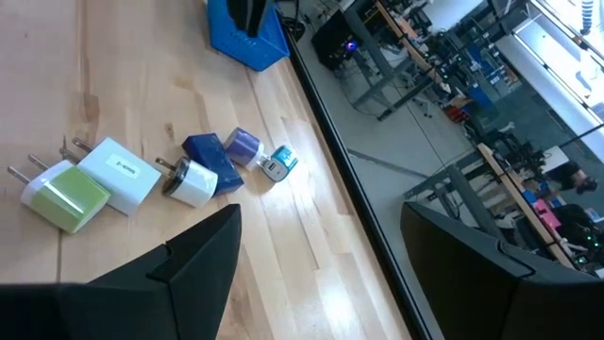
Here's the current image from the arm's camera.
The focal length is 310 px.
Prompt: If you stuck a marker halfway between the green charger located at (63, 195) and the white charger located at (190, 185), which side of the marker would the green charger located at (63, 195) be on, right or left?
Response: left

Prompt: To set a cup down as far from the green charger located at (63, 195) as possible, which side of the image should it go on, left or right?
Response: right

